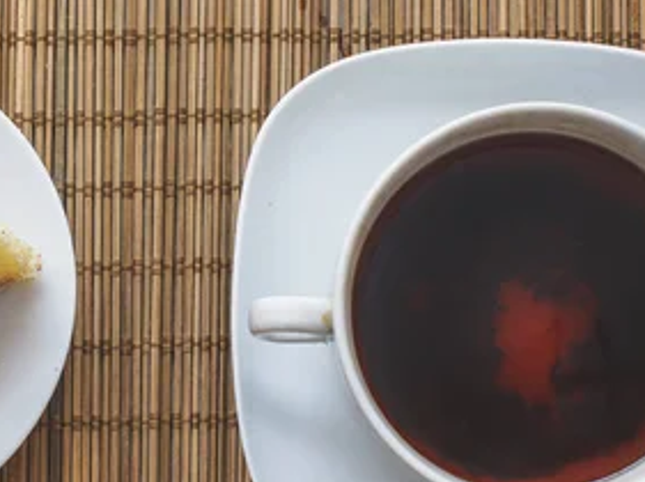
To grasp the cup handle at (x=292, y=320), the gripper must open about 0.012 m.
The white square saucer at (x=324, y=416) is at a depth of 0.527 m.
